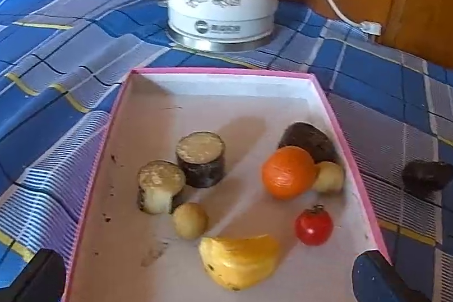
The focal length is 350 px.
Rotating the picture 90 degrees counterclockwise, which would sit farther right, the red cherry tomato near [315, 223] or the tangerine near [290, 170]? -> The red cherry tomato.
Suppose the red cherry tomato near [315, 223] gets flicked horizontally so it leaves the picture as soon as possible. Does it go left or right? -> Right.
